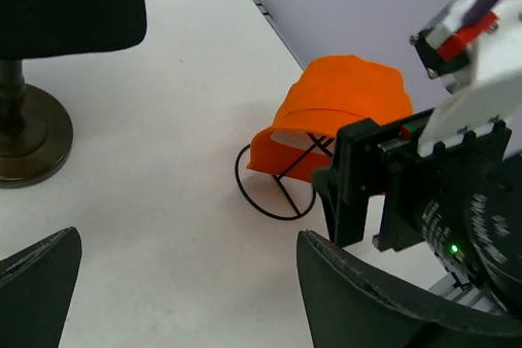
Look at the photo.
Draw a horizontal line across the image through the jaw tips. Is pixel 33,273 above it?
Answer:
No
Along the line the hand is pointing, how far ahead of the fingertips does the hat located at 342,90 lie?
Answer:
27.4 centimetres
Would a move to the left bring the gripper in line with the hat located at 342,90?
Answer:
No
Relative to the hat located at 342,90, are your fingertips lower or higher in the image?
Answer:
Lower
